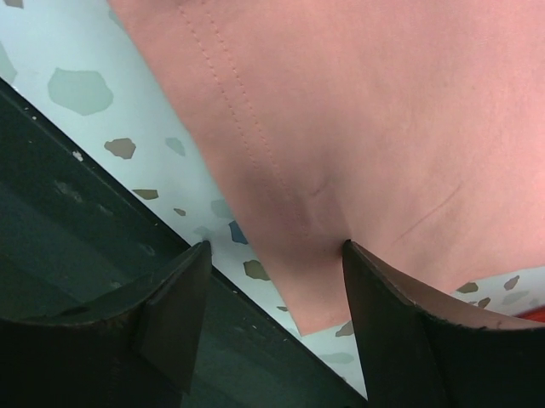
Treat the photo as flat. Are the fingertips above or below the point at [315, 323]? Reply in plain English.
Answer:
The fingertips appear above the point at [315, 323] in the photo.
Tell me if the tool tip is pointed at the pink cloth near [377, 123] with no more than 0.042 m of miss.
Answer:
No
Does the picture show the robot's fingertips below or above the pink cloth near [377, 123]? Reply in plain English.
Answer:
The robot's fingertips appear below the pink cloth near [377, 123] in the picture.
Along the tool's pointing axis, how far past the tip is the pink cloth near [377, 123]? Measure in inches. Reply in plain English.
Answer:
The pink cloth near [377, 123] lies ahead of the gripper tips, along the gripper axis, by 0.7 in.
